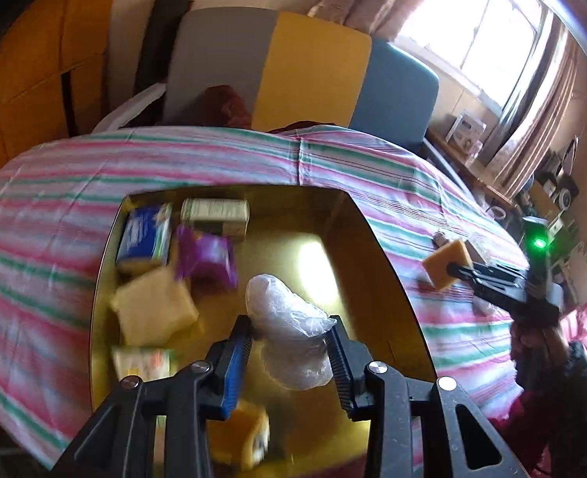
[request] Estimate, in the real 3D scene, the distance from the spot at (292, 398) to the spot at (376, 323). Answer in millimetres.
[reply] About 122 mm.
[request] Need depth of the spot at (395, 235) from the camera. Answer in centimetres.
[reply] About 36.9 cm.
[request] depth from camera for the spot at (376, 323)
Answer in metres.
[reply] About 0.241 m.
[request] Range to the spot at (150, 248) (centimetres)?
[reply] About 20.2 cm.
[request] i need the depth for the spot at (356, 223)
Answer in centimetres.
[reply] About 28.4 cm.
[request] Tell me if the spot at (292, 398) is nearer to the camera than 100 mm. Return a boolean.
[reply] False
